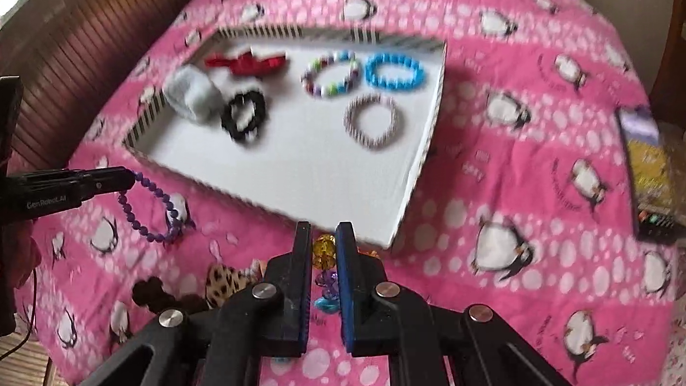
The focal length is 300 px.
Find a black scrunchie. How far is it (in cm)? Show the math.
Position in the image: (253, 96)
Edge pixels: (228, 132), (264, 97)
Span in pixels = sqrt((264 - 228)**2 + (132 - 97)**2) = 50 px
True span ~ 5.6 cm
Distance = focal length * true span / span in pixels = 300 * 5.6 / 50 = 33.6 cm
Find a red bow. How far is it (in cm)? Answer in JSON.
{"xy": [245, 65], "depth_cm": 34.8}
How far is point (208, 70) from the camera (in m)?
0.406
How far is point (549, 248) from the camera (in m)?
0.178
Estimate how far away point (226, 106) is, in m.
0.332
